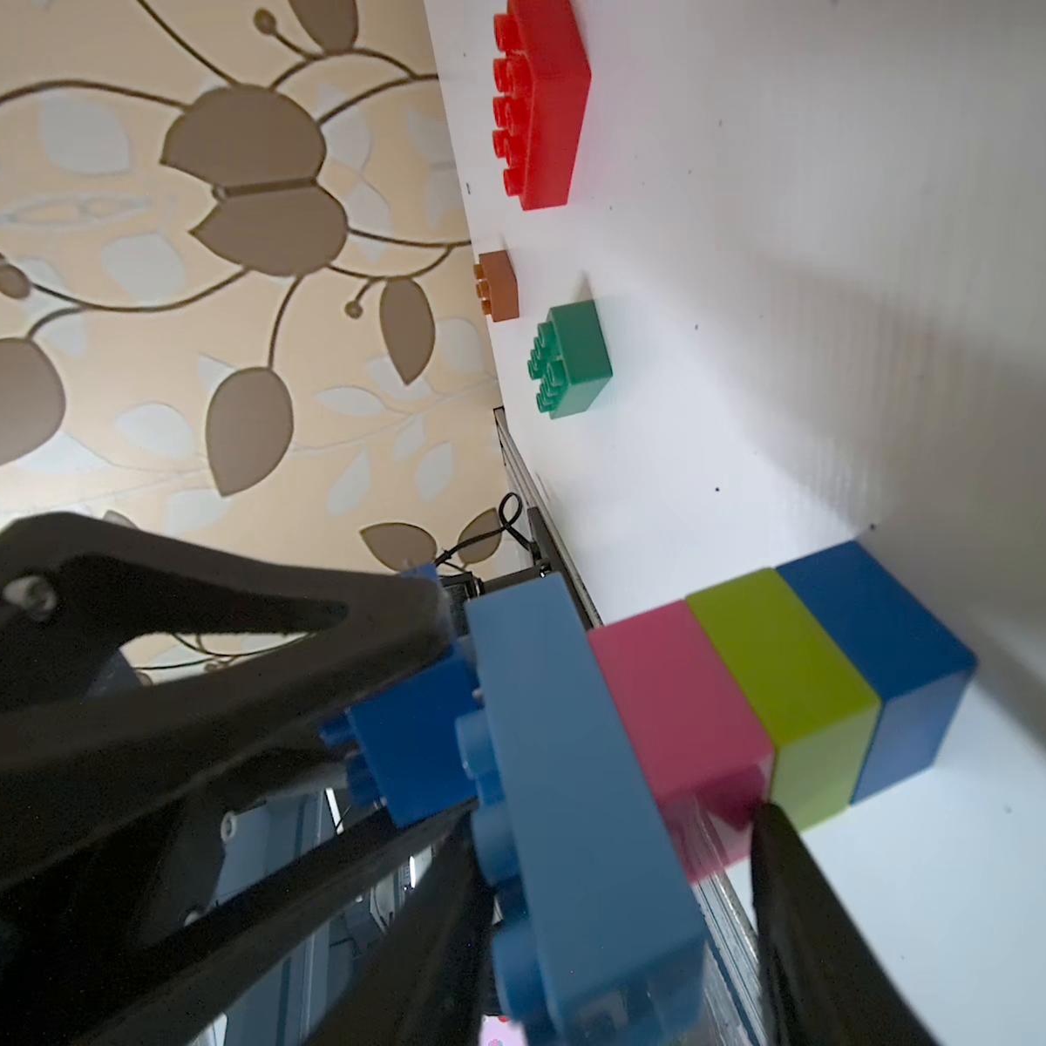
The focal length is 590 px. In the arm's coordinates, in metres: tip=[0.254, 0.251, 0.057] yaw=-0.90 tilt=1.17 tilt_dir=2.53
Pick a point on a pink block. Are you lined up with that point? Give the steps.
Pink block: pixel (728, 706)
Where the gripper would land if it went straight down: (893, 713)
Gap right in the picture ≈ -0.004 m
Gap up in the picture ≈ 0.021 m
Picture right, in the arm's axes = (cos(yaw), sin(yaw)) = (cos(-0.90), sin(-0.90)) = (0.622, -0.783)
Picture up, in the arm's axes = (-sin(yaw), cos(yaw)) = (0.783, 0.622)
Move = gap right × picture right + gap up × picture up = -0.004 × (0.622, -0.783) + 0.021 × (0.783, 0.622) = (0.014, 0.016) m
New position = tip + move = (0.254, 0.251) + (0.014, 0.016) = (0.268, 0.267) m
Distance to move = √(0.014² + 0.016²) = 0.021 m
Lined up (within 0.02 m)? 0.021 ≥ 0.02, so no
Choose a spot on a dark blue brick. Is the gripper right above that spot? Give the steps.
Dark blue brick: pixel (409, 733)
Where the gripper would land if it went straight down: (893, 713)
Gap right in the picture ≈ -0.035 m
Gap up in the picture ≈ -0.002 m
Picture right, in the arm's axes = (cos(yaw), sin(yaw)) = (cos(-0.90), sin(-0.90)) = (0.622, -0.783)
Picture up, in the arm's axes = (-sin(yaw), cos(yaw)) = (0.783, 0.622)
Move = gap right × picture right + gap up × picture up = -0.035 × (0.622, -0.783) + (-0.002) × (0.783, 0.622) = (-0.023, 0.026) m
New position = tip + move = (0.254, 0.251) + (-0.023, 0.026) = (0.231, 0.277) m
Distance to move = √((-0.023)² + 0.026²) = 0.035 m
Lined up (within 0.02 m)? 0.035 ≥ 0.02, so no
